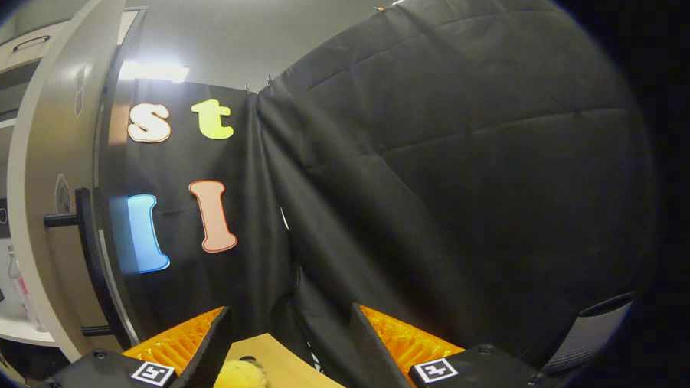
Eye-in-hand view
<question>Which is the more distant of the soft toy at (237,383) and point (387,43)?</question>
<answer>point (387,43)</answer>
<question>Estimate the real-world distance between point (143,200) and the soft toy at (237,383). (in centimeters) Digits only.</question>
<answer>69.3</answer>
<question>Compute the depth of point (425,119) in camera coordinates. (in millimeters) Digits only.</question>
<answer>652</answer>
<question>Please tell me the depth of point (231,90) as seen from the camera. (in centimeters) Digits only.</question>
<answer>114.9</answer>
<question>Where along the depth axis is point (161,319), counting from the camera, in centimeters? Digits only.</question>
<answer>51.8</answer>
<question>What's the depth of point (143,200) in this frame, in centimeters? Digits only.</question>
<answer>59.7</answer>
